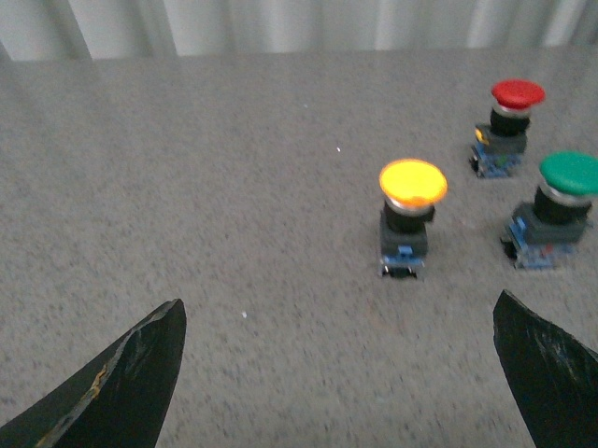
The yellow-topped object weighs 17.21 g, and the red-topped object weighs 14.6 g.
(1) need distance the spot at (541, 42) to the spot at (574, 383)
I need it in centimetres.
Solution: 65.5cm
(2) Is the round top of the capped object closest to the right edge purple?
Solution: No, the round top of that object is green.
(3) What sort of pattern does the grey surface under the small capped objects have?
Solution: Small light speckles
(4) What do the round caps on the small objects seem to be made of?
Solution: Plastic
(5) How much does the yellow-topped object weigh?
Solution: 17.21 g
